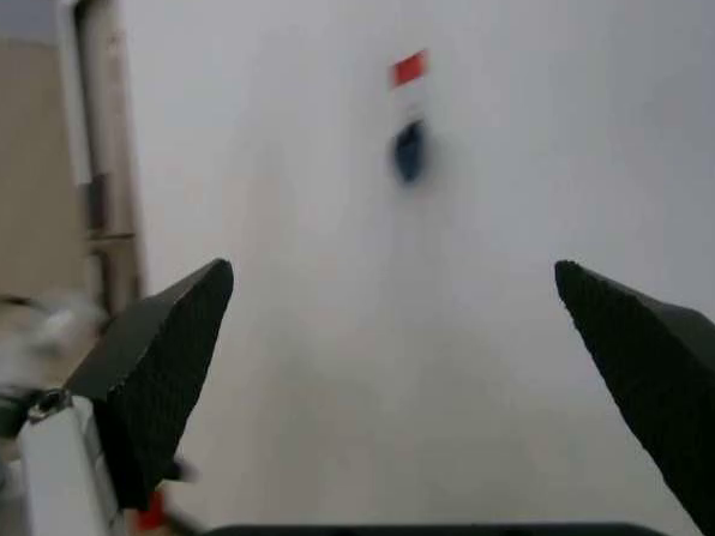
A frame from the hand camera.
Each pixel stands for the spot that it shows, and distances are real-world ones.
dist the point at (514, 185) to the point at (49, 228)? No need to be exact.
2.09 m.
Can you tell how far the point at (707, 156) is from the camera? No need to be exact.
0.37 m.
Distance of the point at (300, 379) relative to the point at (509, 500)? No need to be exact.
0.36 m.
